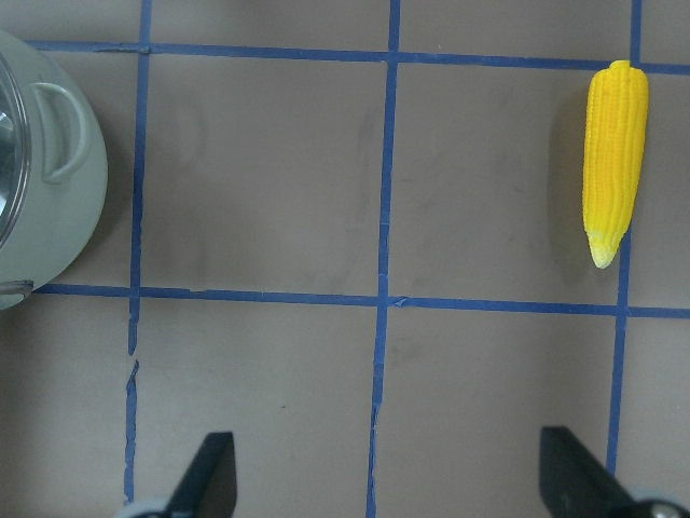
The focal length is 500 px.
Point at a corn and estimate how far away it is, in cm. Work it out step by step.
Location: (619, 89)
Opposite edges: (607, 265), (620, 60)
Span in the image = sqrt((620 - 607)**2 + (265 - 60)**2) = 205 px
Physical span ~ 18.5 cm
Distance = focal length * physical span / span in the image = 500 * 18.5 / 205 = 45.1 cm
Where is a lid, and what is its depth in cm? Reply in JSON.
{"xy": [13, 116], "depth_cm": 34.9}
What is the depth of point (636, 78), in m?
0.441
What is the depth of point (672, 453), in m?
0.500
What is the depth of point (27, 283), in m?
0.417
